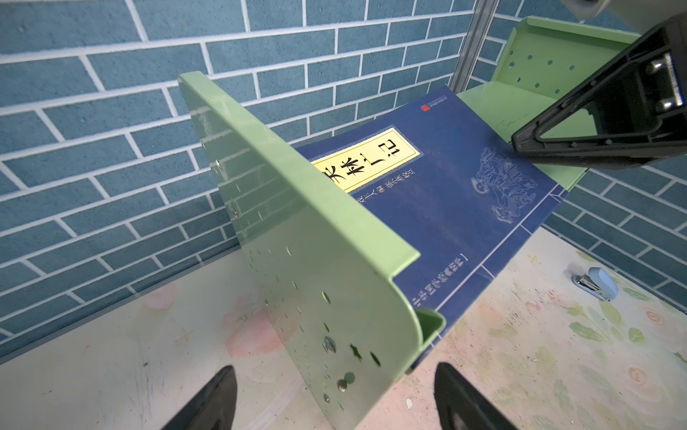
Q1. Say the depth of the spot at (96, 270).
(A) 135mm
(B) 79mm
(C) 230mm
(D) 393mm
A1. (D) 393mm

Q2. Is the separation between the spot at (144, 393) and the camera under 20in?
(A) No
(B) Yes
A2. (B) Yes

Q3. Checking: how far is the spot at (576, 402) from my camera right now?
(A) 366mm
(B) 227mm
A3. (A) 366mm

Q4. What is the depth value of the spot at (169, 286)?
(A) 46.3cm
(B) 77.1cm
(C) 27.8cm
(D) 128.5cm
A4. (A) 46.3cm

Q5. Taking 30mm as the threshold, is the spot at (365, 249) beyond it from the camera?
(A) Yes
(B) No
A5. (A) Yes

